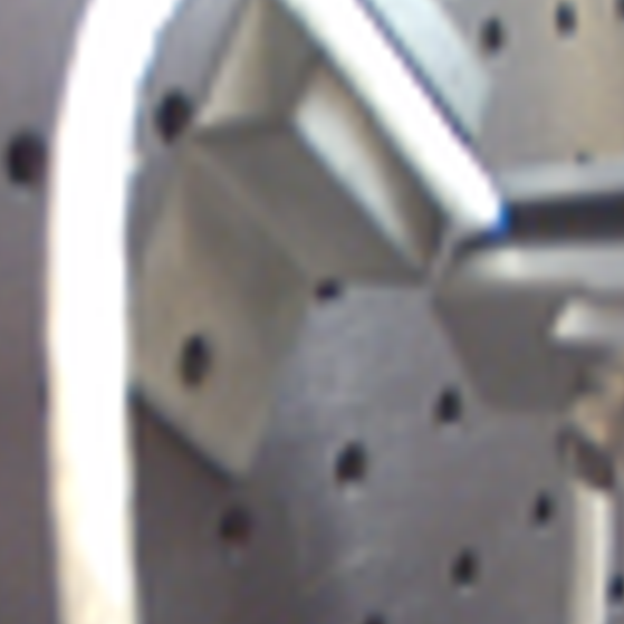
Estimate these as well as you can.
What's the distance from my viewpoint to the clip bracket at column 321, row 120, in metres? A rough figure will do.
0.13
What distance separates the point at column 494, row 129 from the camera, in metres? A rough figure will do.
0.19
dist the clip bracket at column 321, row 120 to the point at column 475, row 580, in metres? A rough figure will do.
0.09
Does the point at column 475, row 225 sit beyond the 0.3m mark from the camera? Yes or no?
no
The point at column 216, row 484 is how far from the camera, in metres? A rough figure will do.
0.15
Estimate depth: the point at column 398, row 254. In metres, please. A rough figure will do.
0.14
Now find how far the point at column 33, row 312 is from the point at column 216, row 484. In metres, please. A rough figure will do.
0.04
